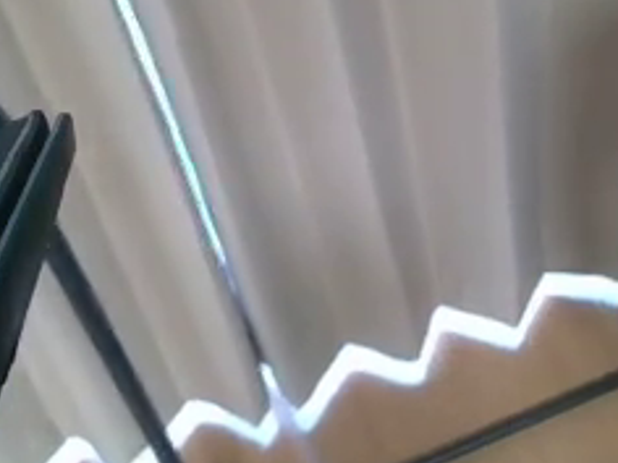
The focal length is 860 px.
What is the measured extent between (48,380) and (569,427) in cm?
72.4

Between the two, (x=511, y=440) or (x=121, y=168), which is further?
(x=511, y=440)

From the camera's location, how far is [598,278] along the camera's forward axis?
1.284 metres

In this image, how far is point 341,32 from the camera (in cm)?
85.7

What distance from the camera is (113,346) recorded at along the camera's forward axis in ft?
2.408

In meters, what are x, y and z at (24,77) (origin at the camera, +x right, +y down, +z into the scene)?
(-0.268, -0.147, 0.799)

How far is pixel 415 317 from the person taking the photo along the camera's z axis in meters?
1.229

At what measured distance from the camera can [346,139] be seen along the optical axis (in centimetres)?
96.0

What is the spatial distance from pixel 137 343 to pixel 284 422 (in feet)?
1.017

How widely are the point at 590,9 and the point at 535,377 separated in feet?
1.954

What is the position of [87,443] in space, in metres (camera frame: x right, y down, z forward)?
(-0.312, 0.298, 1.225)

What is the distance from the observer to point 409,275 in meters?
1.162

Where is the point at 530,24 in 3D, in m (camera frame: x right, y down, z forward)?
(0.242, -0.227, 0.917)

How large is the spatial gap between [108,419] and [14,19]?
24.77 inches

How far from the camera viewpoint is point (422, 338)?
1.266m

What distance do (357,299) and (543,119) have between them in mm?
346

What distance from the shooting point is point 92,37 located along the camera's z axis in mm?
779

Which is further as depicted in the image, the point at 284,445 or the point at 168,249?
the point at 284,445

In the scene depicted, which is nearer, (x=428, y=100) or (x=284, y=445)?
(x=428, y=100)

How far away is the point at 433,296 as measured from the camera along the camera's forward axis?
1206 millimetres

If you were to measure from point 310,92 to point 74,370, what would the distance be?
0.480 m
